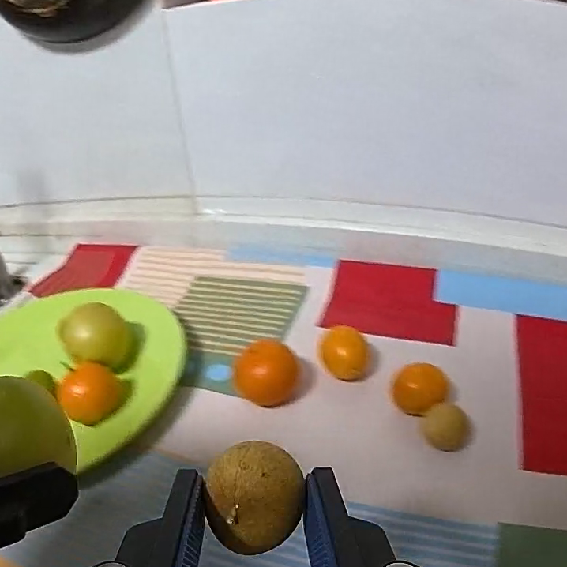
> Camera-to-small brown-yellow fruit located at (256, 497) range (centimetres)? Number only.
10.8
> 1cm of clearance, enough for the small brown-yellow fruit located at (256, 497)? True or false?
False
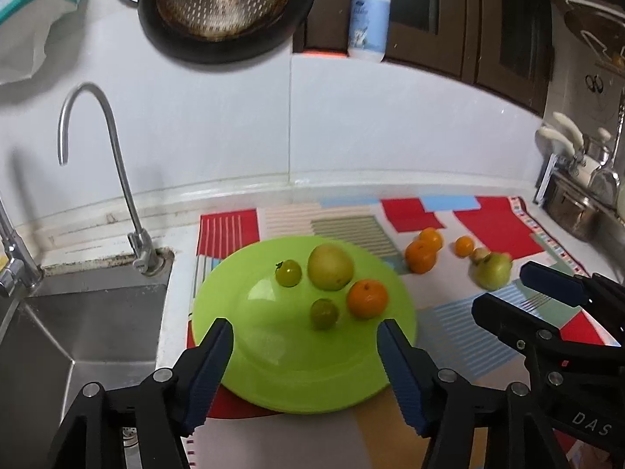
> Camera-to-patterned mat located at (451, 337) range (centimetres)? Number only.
24.6
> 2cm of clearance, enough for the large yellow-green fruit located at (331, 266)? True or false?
False
